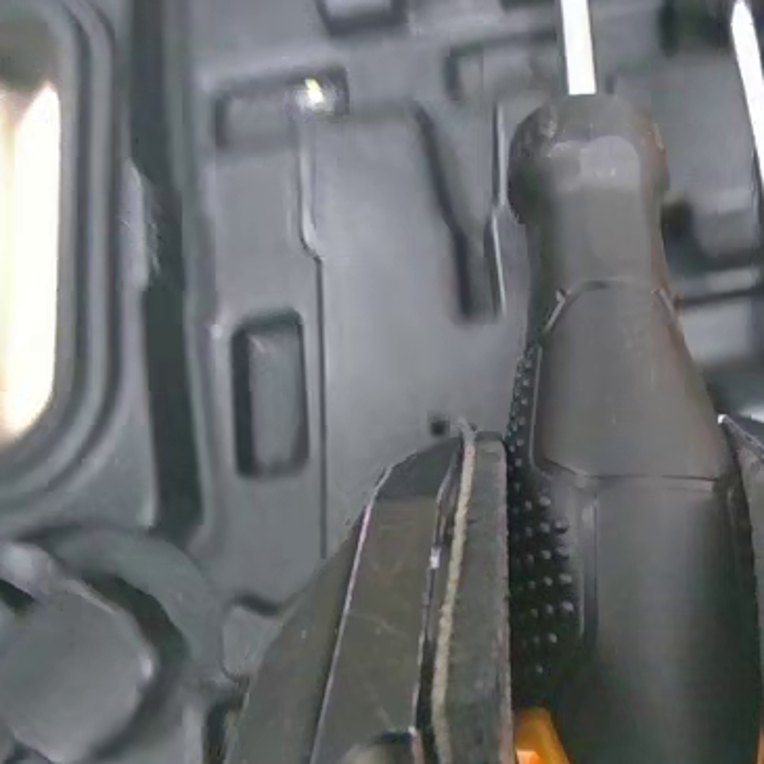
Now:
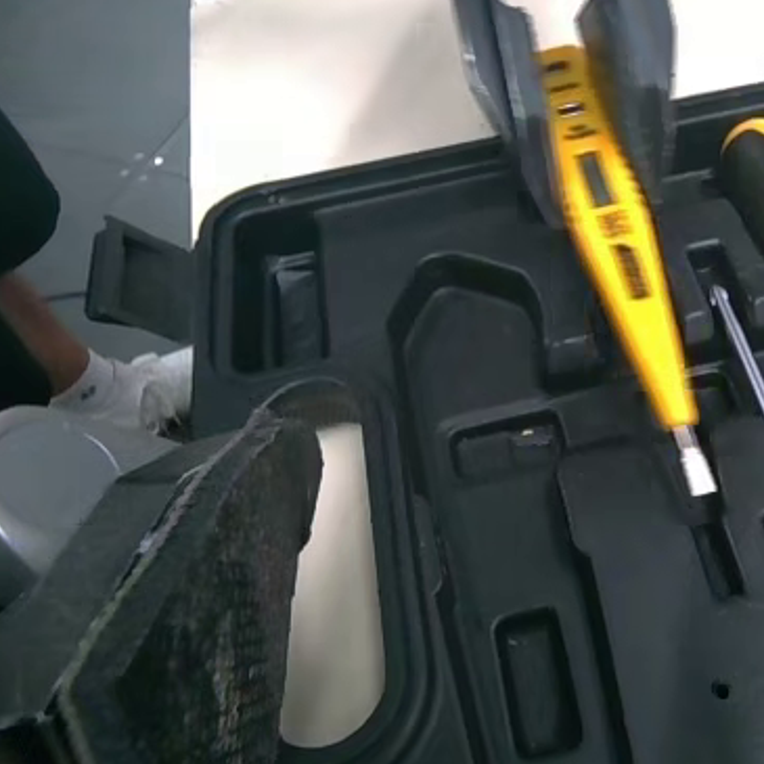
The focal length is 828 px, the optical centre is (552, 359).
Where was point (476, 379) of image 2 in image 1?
[249, 18]
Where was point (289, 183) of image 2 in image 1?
out of view
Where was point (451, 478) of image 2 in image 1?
[203, 146]
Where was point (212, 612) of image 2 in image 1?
on the gripper
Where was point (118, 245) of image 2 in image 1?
out of view
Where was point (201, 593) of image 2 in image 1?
on the gripper
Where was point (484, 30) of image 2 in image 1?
out of view
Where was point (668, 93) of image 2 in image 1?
out of view
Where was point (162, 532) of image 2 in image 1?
on the gripper
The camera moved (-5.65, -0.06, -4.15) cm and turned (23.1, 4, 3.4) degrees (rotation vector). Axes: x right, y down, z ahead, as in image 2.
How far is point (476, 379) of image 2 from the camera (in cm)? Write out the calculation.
In image 1: (249, 18)
Lens distortion: small
Corrected for the turn = (249, 18) rotated by (-23.1, -4, -3.4) degrees = (197, 384)
Shift in x = 197 - 476 = -279 px
Pixels from centre = 197 - 552 = -355 px
Depth = (focal length * move right - pixels from centre * move ahead) / shift = (828 * (-5.65) - (-355) * (-4.15)) / (-279) = (-4678.2 - 1473.25) / (-279) = -6151.45 / (-279) = 22.0 cm
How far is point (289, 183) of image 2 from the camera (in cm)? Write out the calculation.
In image 1: out of view, so can't triangulate
Depth ~ 24.3 cm
